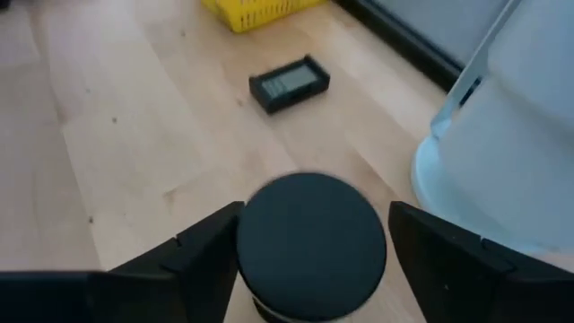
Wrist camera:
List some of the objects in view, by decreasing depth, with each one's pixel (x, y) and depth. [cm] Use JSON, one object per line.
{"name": "black framed panel", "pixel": [423, 54], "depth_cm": 27.4}
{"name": "small black digital display", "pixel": [282, 87], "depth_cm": 24.4}
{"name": "white plastic container", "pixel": [509, 149], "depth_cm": 12.4}

